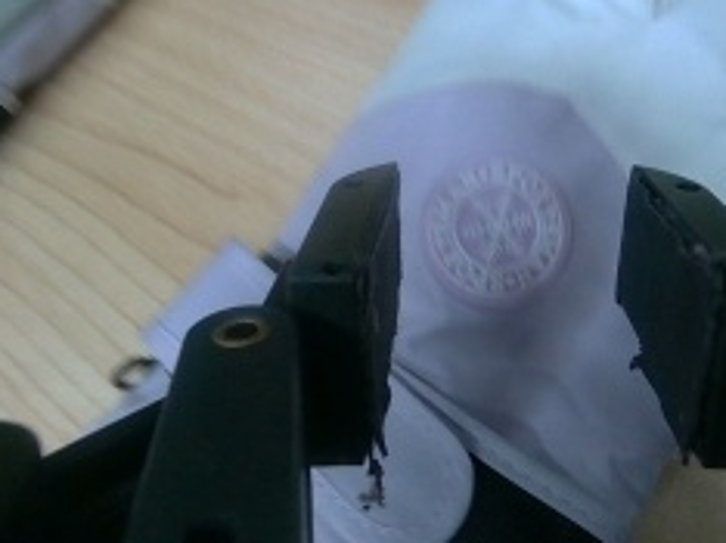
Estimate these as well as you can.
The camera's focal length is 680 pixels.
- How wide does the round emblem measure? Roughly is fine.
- 28 mm
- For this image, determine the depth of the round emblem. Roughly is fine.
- 142 mm
